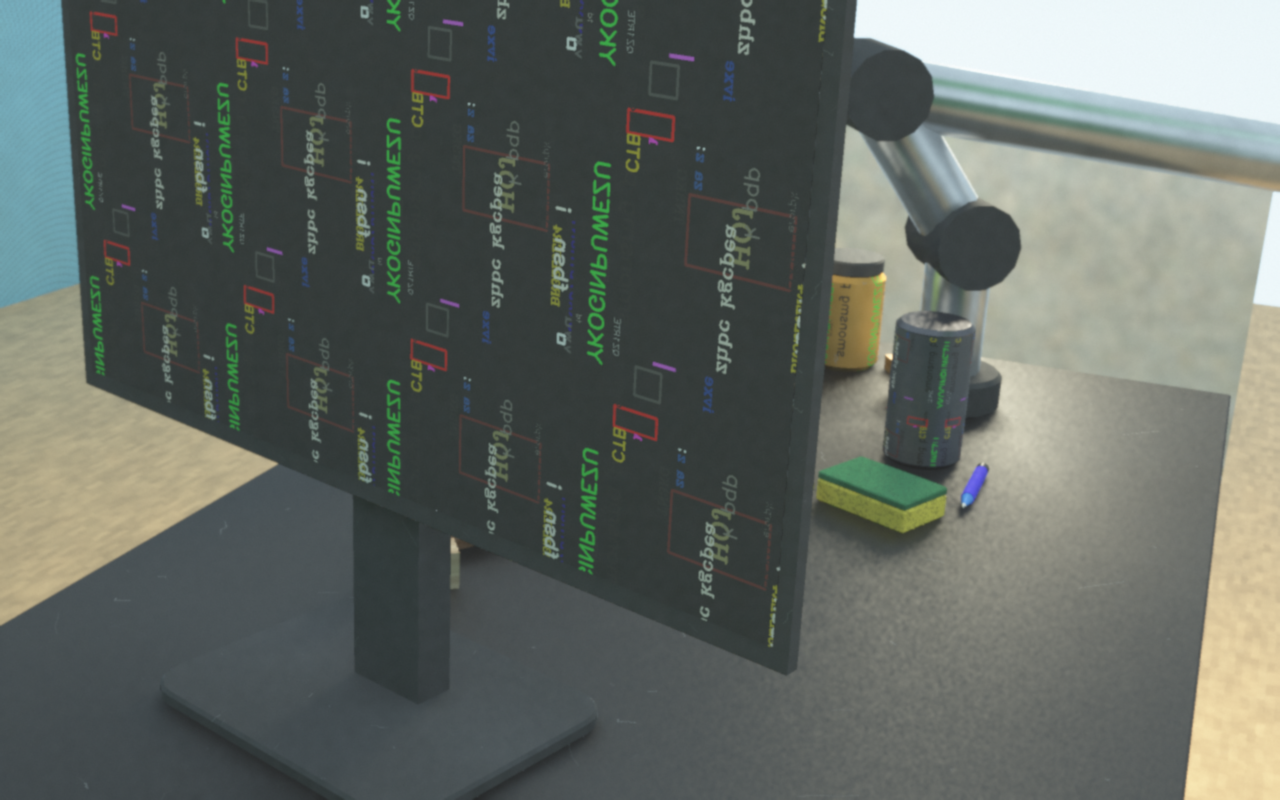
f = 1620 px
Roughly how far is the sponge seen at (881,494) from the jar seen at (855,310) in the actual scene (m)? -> 0.38m.
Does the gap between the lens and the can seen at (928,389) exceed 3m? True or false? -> False.
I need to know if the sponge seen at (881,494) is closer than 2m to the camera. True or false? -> True.
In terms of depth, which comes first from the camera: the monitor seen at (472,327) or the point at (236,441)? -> The monitor seen at (472,327).
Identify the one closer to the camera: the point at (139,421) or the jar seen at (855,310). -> The jar seen at (855,310).
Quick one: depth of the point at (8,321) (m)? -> 4.71m.
